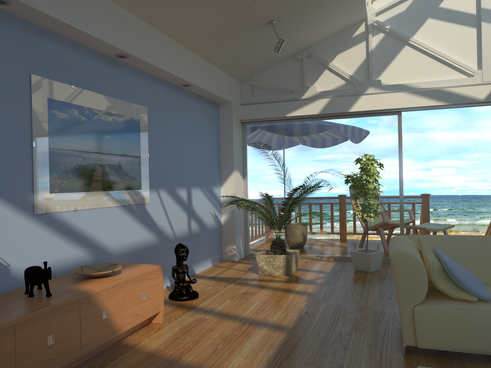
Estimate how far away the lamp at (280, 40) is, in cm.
477.1
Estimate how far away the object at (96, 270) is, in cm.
299.8
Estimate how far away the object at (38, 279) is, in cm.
247.9
